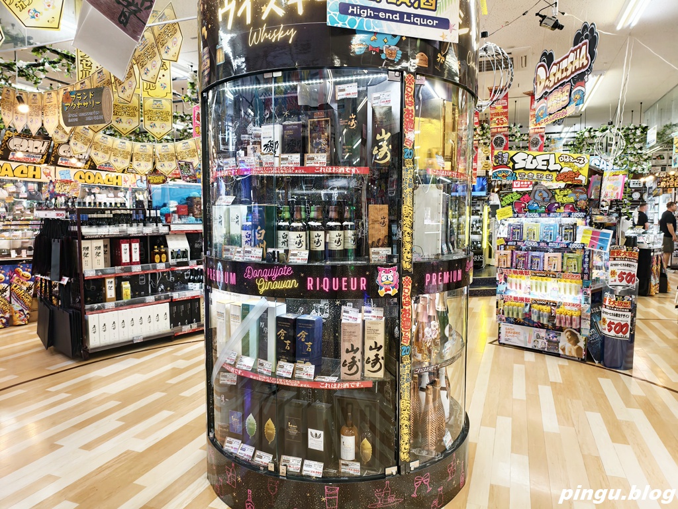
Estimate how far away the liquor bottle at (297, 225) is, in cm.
218.0
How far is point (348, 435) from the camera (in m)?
2.336
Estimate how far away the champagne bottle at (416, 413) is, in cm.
261.7
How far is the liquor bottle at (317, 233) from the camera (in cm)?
230.5
